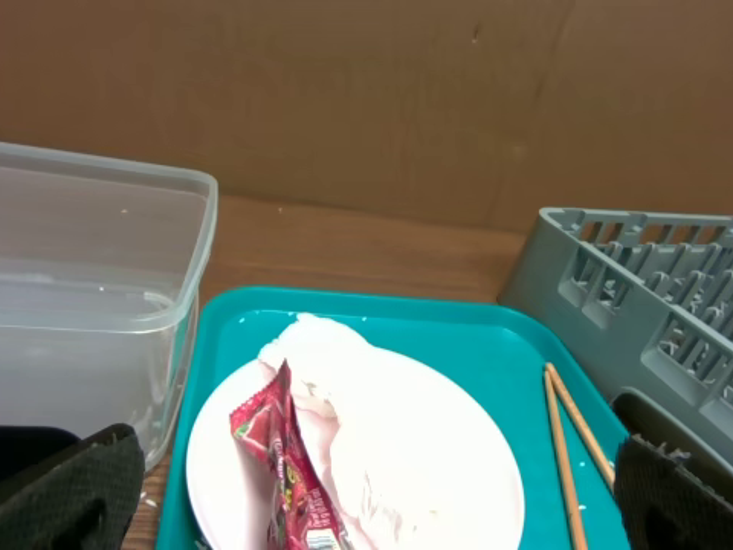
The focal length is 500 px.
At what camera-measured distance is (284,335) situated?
32.4 cm

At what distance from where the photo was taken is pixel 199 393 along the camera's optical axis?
1.040 ft

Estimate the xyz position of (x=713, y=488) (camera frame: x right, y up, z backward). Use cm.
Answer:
(5.0, -3.1, -6.9)

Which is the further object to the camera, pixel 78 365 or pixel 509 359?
pixel 509 359

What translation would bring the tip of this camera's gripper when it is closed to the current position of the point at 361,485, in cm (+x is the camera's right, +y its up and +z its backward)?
(-0.5, -7.8, -16.9)

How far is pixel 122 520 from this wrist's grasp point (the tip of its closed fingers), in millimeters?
47

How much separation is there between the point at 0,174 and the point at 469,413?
13.83 inches

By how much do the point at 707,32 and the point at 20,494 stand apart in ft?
2.478

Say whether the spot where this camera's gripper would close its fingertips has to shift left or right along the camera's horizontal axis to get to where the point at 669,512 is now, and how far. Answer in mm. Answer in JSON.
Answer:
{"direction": "right", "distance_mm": 47}

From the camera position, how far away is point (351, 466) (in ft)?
0.867

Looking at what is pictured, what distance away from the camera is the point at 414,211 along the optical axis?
648 millimetres

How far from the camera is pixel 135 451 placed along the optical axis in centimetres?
9.4

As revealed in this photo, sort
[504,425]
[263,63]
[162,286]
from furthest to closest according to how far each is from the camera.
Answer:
1. [263,63]
2. [162,286]
3. [504,425]

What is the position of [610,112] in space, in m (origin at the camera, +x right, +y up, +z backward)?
(0.307, 0.205, -0.613)

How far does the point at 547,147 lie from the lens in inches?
24.67

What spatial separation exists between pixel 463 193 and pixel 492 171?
4.5cm

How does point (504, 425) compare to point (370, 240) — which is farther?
point (370, 240)

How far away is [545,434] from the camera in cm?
34.9

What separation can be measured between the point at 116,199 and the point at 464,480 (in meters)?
0.301

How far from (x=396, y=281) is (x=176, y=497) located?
30.3cm

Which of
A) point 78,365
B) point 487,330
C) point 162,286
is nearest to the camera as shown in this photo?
point 78,365

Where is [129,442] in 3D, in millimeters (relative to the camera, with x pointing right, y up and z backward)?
(-44, -31, -92)

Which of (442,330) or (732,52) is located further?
(732,52)

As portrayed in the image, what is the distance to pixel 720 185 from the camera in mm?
691

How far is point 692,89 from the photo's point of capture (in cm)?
61.2

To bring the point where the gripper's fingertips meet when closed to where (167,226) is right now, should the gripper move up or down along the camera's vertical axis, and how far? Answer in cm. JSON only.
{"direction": "up", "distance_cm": 6.9}

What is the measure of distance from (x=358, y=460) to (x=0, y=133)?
54.0 cm
